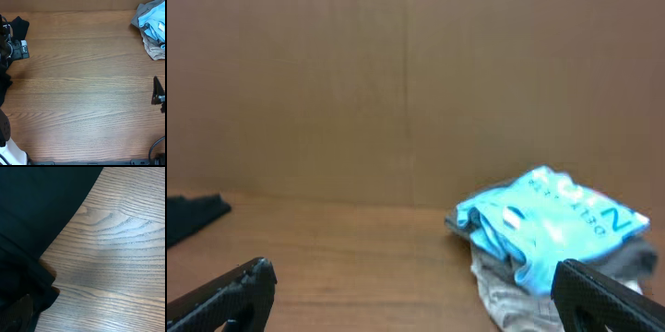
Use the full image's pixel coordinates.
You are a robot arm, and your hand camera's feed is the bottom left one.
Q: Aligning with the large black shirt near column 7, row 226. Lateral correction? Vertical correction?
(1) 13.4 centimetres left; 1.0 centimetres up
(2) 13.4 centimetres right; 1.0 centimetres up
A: (1)
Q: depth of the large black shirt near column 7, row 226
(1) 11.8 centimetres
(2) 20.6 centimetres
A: (2)
